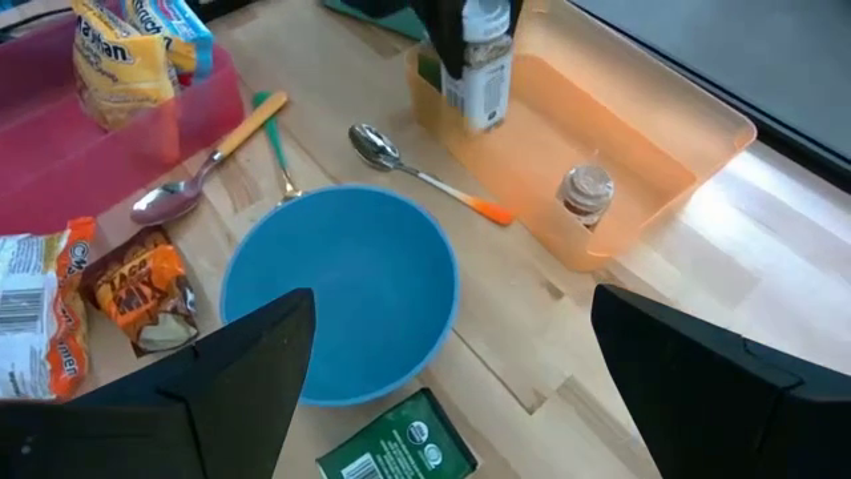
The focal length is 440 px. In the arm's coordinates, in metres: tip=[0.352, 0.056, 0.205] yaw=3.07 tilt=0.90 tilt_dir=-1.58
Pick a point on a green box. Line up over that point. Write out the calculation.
Green box: at (398, 451)
Where the gripper would land: (463, 427)
Offset right in the picture: about -0.040 m
Offset up in the picture: about -0.018 m
Picture right, in the arm's axes = (cos(yaw), sin(yaw)) = (cos(3.07), sin(3.07)) = (-0.997, 0.072)
Picture up, in the arm's axes = (-sin(yaw), cos(yaw)) = (-0.072, -0.997)
Move = offset right * picture right + offset up * picture up = -0.040 * (-0.997, 0.072) + (-0.018) * (-0.072, -0.997) = (0.041, 0.015) m
Target = tip + move = (0.352, 0.056) + (0.041, 0.015) = (0.393, 0.071) m
Distance to move = sqrt(0.041^2 + 0.015^2) = 0.044 m
Lined up already (within 0.02 m)? 0.044 >= 0.02, so no
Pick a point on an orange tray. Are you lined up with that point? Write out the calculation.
Orange tray: at (638, 127)
Where the gripper would land: (463, 427)
Offset right in the picture: about 0.187 m
Offset up in the picture: about 0.277 m
Picture right, in the arm's axes = (cos(yaw), sin(yaw)) = (cos(3.07), sin(3.07)) = (-0.997, 0.072)
Picture up, in the arm's axes = (-sin(yaw), cos(yaw)) = (-0.072, -0.997)
Move = offset right * picture right + offset up * picture up = 0.187 * (-0.997, 0.072) + 0.277 * (-0.072, -0.997) = (-0.206, -0.263) m
Target = tip + move = (0.352, 0.056) + (-0.206, -0.263) = (0.146, -0.207) m
Distance to move = sqrt((-0.206)^2 + (-0.263)^2) = 0.334 m
Lined up (within 0.02 m)? 0.334 >= 0.02, so no
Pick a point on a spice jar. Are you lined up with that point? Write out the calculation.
Spice jar: at (482, 69)
Where the gripper would land: (463, 427)
Offset right in the picture: about 0.024 m
Offset up in the picture: about 0.231 m
Picture right, in the arm's axes = (cos(yaw), sin(yaw)) = (cos(3.07), sin(3.07)) = (-0.997, 0.072)
Picture up, in the arm's axes = (-sin(yaw), cos(yaw)) = (-0.072, -0.997)
Move = offset right * picture right + offset up * picture up = 0.024 * (-0.997, 0.072) + 0.231 * (-0.072, -0.997) = (-0.041, -0.229) m
Target = tip + move = (0.352, 0.056) + (-0.041, -0.229) = (0.311, -0.173) m
Distance to move = sqrt((-0.041)^2 + (-0.229)^2) = 0.233 m
Lined up (within 0.02 m)? 0.233 >= 0.02, so no
